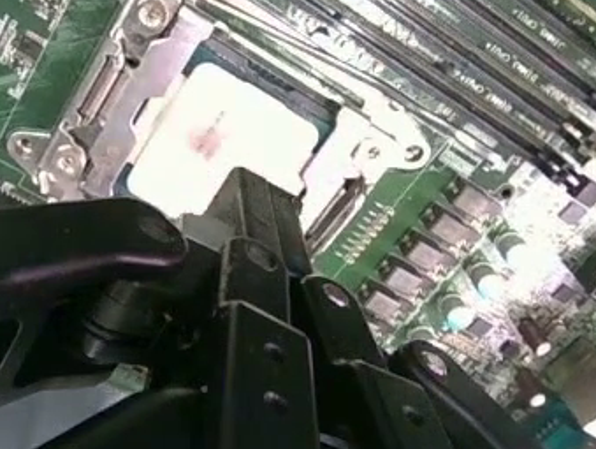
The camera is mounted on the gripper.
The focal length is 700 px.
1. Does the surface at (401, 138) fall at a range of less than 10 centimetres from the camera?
nope
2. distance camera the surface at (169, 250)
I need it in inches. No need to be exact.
Roughly 4 inches from the viewpoint.
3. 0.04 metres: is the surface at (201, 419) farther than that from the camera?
yep
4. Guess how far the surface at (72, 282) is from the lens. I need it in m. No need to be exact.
0.09 metres.
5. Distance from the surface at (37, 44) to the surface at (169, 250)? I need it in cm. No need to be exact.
Somewhere around 10 centimetres.
